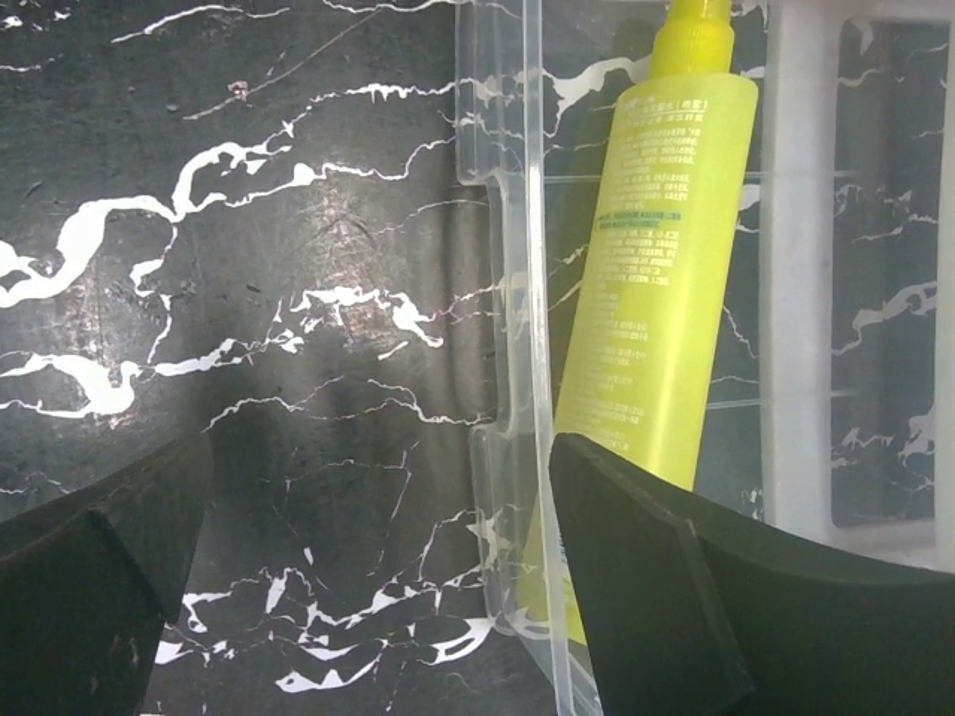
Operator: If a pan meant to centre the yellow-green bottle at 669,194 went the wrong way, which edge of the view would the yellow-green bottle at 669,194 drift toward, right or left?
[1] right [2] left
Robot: [1] right
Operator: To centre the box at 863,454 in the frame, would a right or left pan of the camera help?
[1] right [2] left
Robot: [1] right
